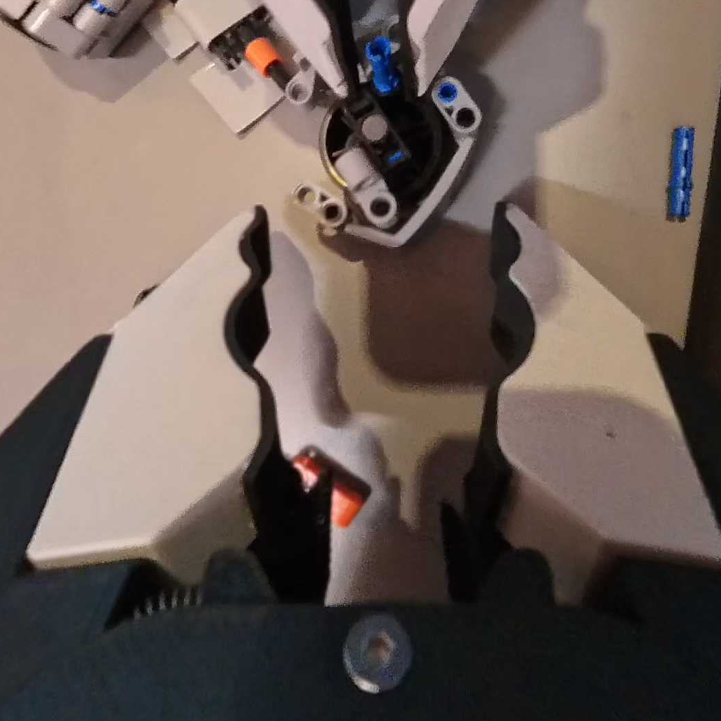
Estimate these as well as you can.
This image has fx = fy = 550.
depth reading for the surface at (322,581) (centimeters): 17.1
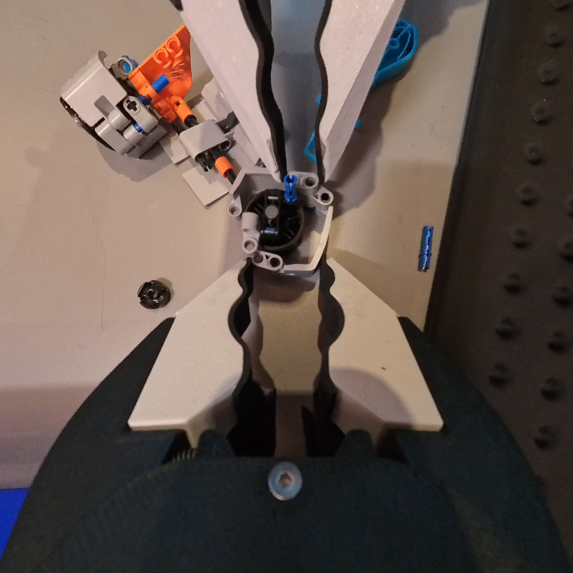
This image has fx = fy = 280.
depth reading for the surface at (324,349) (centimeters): 14.8
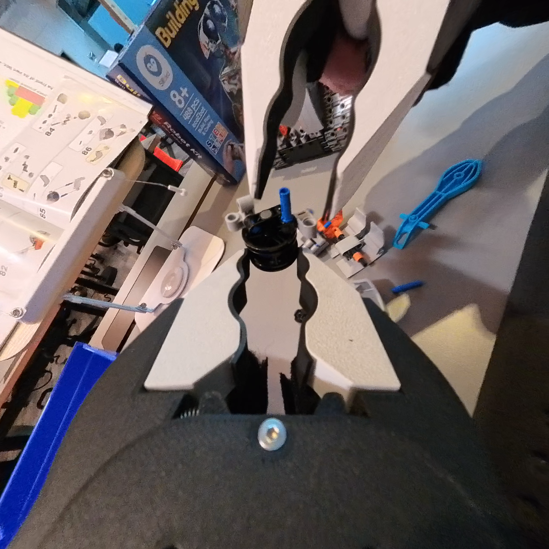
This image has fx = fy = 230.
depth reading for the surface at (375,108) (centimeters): 9.1
